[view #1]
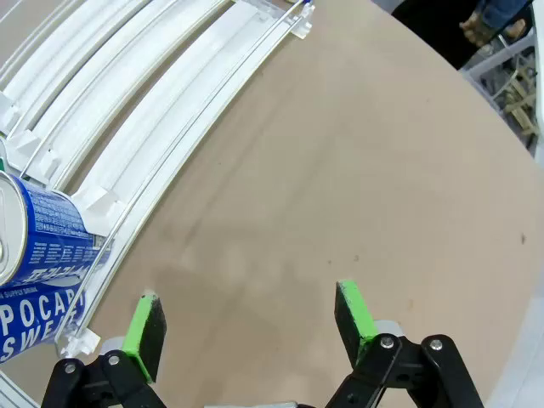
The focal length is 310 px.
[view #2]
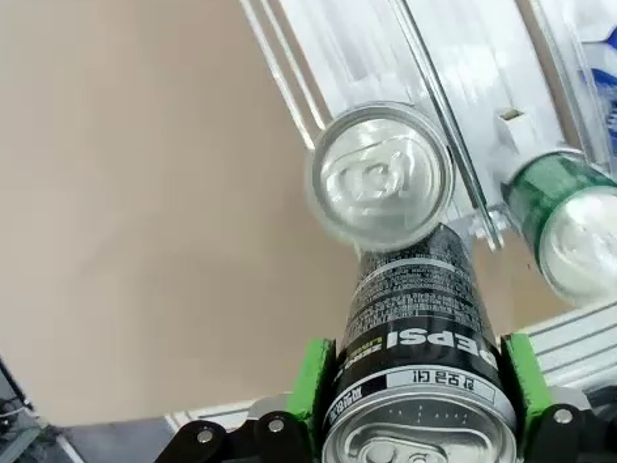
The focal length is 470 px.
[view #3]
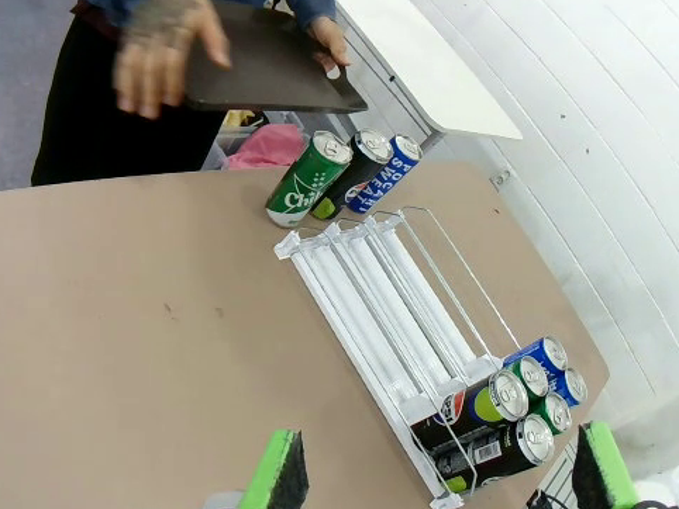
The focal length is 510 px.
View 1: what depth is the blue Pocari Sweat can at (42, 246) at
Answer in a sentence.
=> The blue Pocari Sweat can at (42, 246) sits 10.5 centimeters from the camera.
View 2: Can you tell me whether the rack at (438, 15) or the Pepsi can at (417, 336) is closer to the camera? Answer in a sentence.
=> Between the Pepsi can at (417, 336) and the rack at (438, 15), the nearer to the camera turns out to be the Pepsi can.
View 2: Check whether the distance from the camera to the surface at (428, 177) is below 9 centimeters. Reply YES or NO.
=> NO.
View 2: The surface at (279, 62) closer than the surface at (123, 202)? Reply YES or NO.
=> YES.
